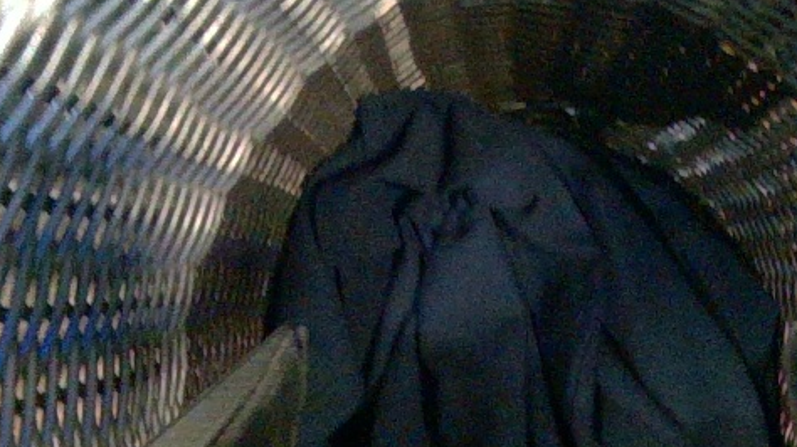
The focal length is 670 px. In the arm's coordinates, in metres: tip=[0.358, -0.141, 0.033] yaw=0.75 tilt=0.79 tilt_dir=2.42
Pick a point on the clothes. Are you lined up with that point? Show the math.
Clothes: pixel (523, 367)
Spot straight below the gripper: (531, 359)
Error right in the image ≈ -0.004 m
Error up in the image ≈ -0.003 m
Image right, in the arm's axes = (cos(yaw), sin(yaw)) = (cos(0.75), sin(0.75)) = (0.732, 0.682)
Image up, in the arm's axes = (-sin(yaw), cos(yaw)) = (-0.682, 0.732)
Move = error right × image right + error up × image up = -0.004 × (0.732, 0.682) + (-0.003) × (-0.682, 0.732) = (-0.001, -0.005) m
Target = tip + move = (0.358, -0.141) + (-0.001, -0.005) = (0.357, -0.146) m
Distance to move = √((-0.001)² + (-0.005)²) = 0.005 m
Lined up (within 0.02 m)? 0.005 < 0.02, so yes
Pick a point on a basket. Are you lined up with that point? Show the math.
Basket: pixel (138, 31)
Spot straight below the gripper: (531, 359)
Error right in the image ≈ -0.129 m
Error up in the image ≈ 0.102 m
Image right, in the arm's axes = (cos(yaw), sin(yaw)) = (cos(0.75), sin(0.75)) = (0.732, 0.682)
Image up, in the arm's axes = (-sin(yaw), cos(yaw)) = (-0.682, 0.732)
Move = error right × image right + error up × image up = -0.129 × (0.732, 0.682) + 0.102 × (-0.682, 0.732) = (-0.164, -0.013) m
Target = tip + move = (0.358, -0.141) + (-0.164, -0.013) = (0.194, -0.154) m
Distance to move = √((-0.164)² + (-0.013)²) = 0.165 m
Lined up (within 0.02 m)? 0.165 ≥ 0.02, so no
